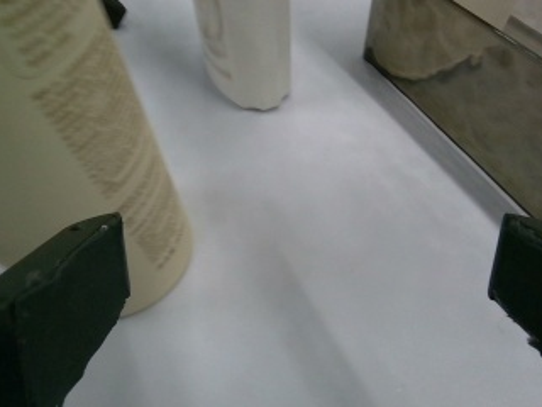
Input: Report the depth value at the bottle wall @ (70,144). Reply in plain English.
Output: The estimated depth of the bottle wall @ (70,144) from the camera is 0.104m.
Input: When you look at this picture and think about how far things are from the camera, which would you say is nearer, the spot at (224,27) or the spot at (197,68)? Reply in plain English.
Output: In the comparison between the spot at (224,27) and the spot at (197,68), the closer to the camera is the spot at (224,27).
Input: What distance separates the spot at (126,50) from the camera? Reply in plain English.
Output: The spot at (126,50) lies at roughly 0.317m from the camera.
